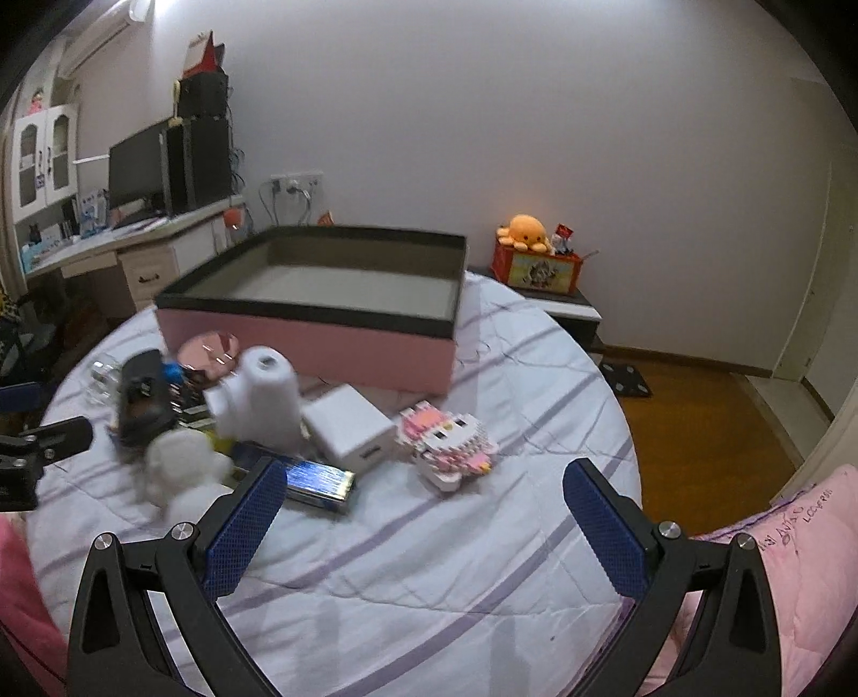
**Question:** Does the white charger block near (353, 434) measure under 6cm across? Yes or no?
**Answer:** yes

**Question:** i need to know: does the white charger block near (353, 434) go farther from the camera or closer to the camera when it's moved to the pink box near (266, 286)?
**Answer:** farther

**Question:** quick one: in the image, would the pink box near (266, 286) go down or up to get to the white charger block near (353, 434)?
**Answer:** down

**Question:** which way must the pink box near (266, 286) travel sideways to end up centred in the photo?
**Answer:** right

